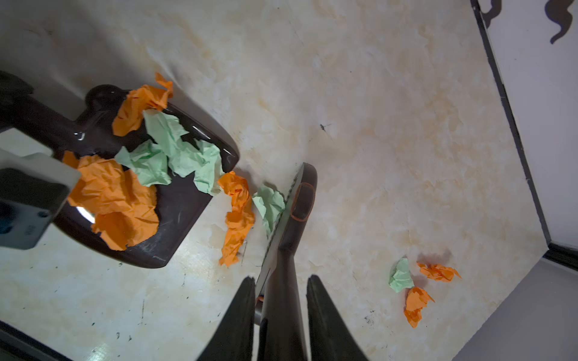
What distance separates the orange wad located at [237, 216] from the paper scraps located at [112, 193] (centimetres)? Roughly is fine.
13
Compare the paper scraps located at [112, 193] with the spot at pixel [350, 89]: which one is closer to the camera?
paper scraps located at [112, 193]
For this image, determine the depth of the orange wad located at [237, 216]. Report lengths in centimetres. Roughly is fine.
25
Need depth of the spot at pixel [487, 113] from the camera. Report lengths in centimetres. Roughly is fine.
35
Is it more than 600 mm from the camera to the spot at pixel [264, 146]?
No.
